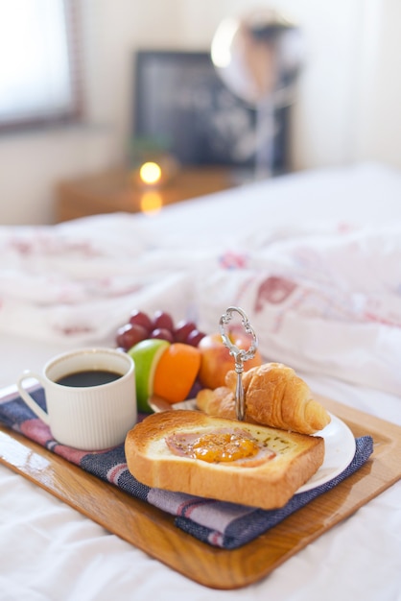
- How far away from the viewer does the wooden nightstand @ (132,194) sit, in cm? Number only.
= 227.8
- Estimate the distance between the camera and the croissant @ (269,399). Answer in cm. Number only.
= 95.3
- How far apart, point to point, are the point at (133,503) and the round mirror @ (259,70), in cm? Number only.
= 147.1
- Based on this photo, what's the distance between the green apple slice @ (146,368) and the point at (294,138), in cm? Number only.
= 152.0
- Could you estimate how far the green apple slice @ (146,368) is from the camera, in cm? Number only.
= 107.6
- need distance the point at (68,489) to the wooden nightstand @ (132,194)
Answer in cm. Number only.
= 137.3
